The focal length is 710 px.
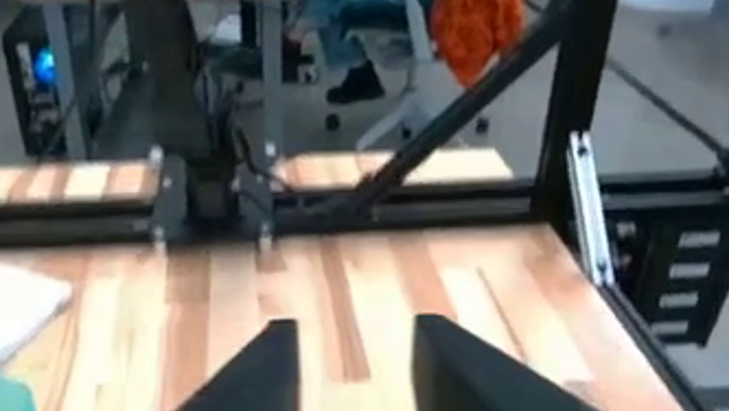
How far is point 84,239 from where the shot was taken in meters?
0.707

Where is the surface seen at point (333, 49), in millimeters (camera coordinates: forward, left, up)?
(2761, 127, 603)

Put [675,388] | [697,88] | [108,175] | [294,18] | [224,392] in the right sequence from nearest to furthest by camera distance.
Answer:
[224,392] → [675,388] → [108,175] → [294,18] → [697,88]

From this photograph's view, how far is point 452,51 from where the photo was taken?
241.8 cm

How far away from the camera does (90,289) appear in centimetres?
64.6

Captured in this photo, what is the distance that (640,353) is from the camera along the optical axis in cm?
62.0

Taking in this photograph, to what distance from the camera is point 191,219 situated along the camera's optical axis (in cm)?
72.2

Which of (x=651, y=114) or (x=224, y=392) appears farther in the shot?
(x=651, y=114)

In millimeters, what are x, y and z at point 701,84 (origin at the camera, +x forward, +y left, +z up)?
(3573, -1593, 577)

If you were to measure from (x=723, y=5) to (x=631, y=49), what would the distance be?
822mm

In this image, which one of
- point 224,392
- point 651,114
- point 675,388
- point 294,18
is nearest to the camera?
point 224,392

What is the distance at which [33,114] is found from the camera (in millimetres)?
2481

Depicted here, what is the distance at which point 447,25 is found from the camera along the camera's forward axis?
241.4 centimetres

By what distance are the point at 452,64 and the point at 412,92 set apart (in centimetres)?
31.2

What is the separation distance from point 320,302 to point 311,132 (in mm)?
2107

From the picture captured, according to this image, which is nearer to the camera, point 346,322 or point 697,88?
point 346,322

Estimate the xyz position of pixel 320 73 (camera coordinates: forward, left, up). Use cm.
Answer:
(287.6, 18.5, 53.3)

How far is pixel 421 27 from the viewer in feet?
8.131

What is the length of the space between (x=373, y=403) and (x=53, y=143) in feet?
7.544

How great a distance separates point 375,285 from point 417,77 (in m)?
2.186

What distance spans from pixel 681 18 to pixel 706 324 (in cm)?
412.0

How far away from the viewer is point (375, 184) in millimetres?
747

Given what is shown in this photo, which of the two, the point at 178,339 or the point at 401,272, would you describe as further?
the point at 401,272
